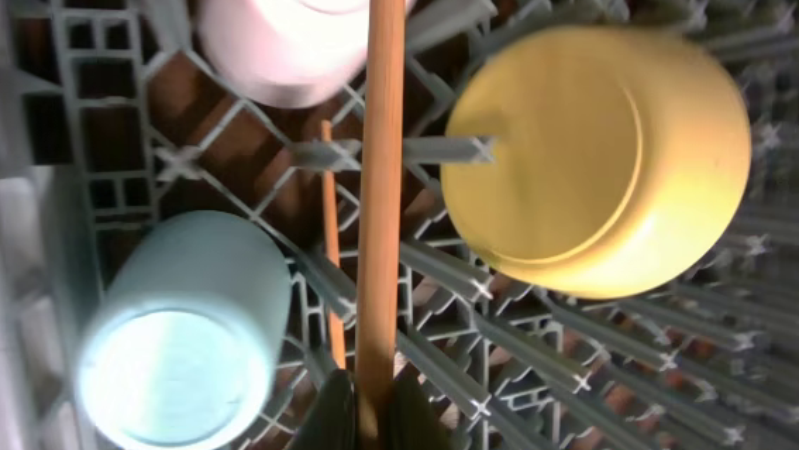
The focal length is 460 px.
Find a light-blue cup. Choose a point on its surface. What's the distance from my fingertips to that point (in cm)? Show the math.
Where the fingertips would meet: at (361, 395), depth ≈ 9.5 cm
Light-blue cup: at (186, 329), depth ≈ 13.1 cm
Ahead = object depth − fingertip depth = 13.1 − 9.5 = 3.6 cm
Right of the fingertips ≈ -5.0 cm
Down from the fingertips ≈ -0.6 cm
Distance = √(ahead² + right² + down²) = √(3.6² + (-5.0)² + (-0.6)²) = 6.2 cm
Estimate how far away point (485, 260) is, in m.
0.20
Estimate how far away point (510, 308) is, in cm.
28.6
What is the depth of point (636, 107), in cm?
14.7
